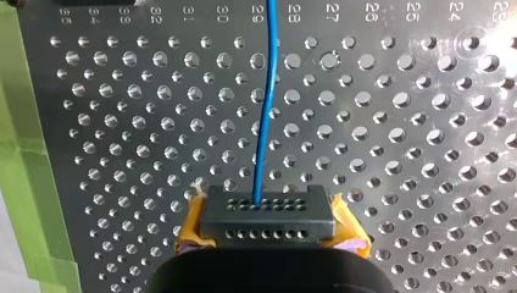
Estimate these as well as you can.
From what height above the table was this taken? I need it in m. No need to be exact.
0.21 m
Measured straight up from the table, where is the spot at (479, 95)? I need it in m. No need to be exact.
0.00 m
